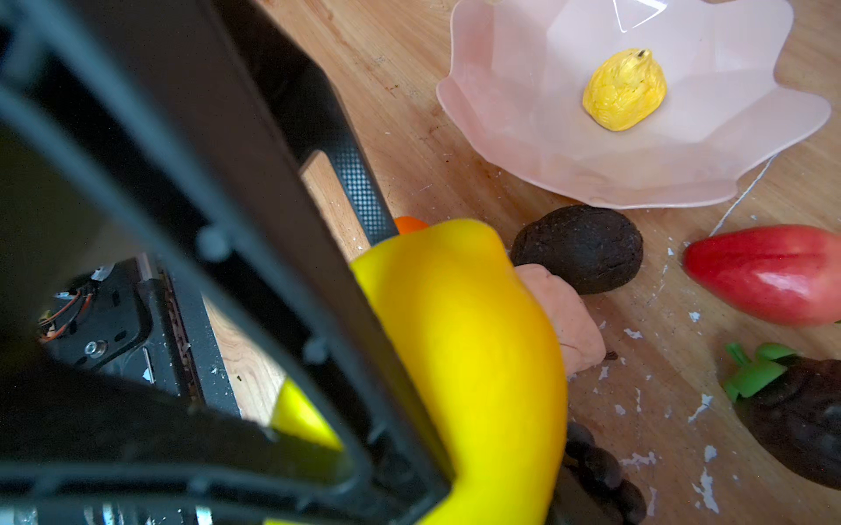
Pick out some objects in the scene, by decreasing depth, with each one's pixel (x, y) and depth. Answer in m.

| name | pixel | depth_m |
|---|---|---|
| pink bowl | [521, 70] | 0.295 |
| small yellow clay fruit | [630, 85] | 0.228 |
| dark brown avocado | [594, 250] | 0.182 |

